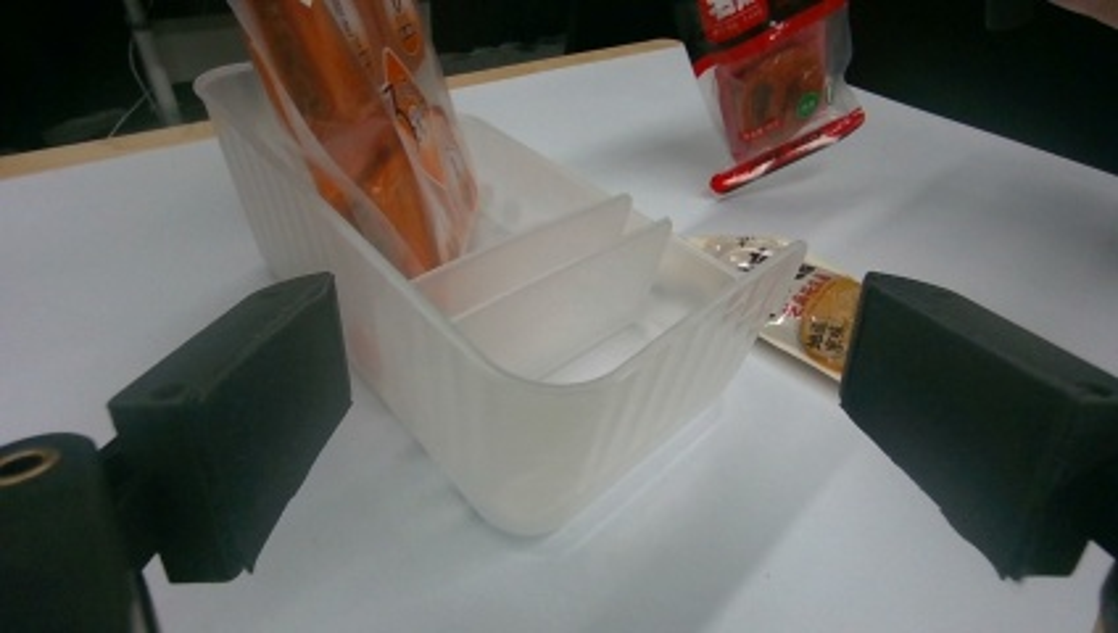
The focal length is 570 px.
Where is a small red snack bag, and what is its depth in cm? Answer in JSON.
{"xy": [765, 46], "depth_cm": 34.8}
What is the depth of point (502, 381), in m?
0.131
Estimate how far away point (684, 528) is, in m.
0.209
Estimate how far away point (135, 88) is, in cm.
178.5
